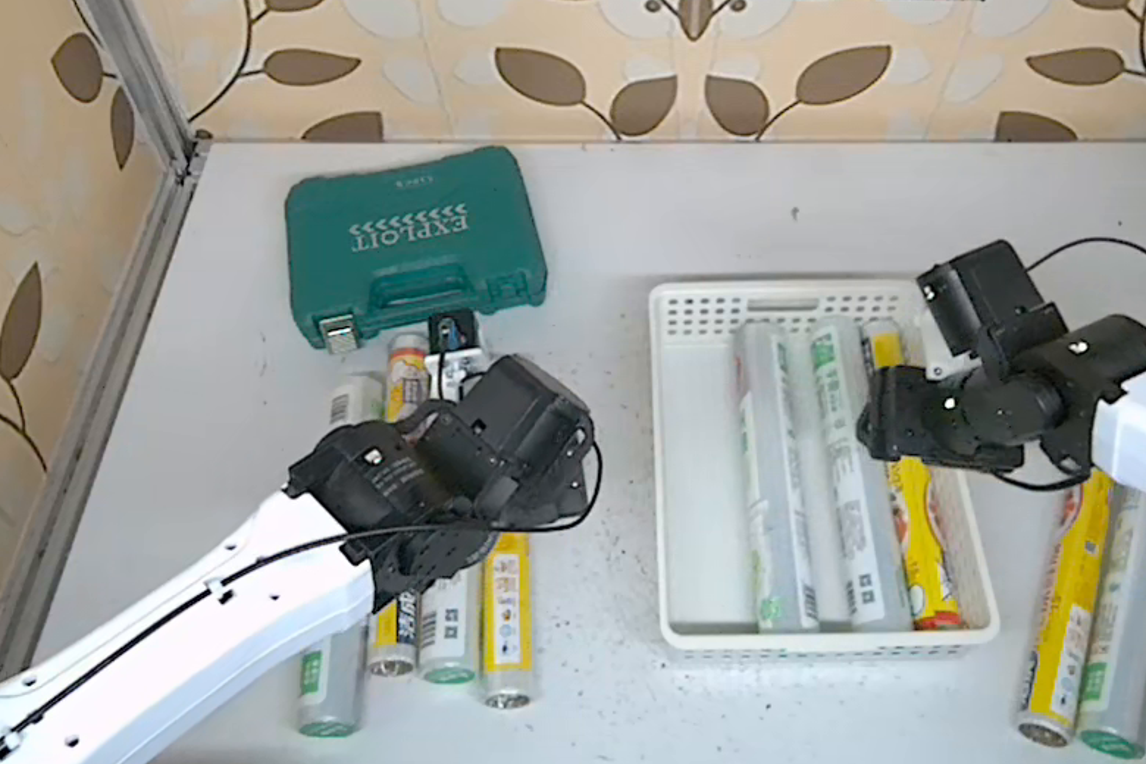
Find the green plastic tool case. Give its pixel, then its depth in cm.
(348, 235), 108.4 cm
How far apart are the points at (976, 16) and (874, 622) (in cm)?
62.8
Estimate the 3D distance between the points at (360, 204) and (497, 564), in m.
0.422
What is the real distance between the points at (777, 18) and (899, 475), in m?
0.488
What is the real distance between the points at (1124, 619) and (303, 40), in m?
0.943
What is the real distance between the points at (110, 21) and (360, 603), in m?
0.837
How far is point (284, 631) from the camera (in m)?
0.483
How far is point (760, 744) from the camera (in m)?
0.832
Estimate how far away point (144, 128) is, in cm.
121.5
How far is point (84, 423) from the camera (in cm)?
106.2
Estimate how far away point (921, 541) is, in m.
0.891
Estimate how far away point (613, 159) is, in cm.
123.3
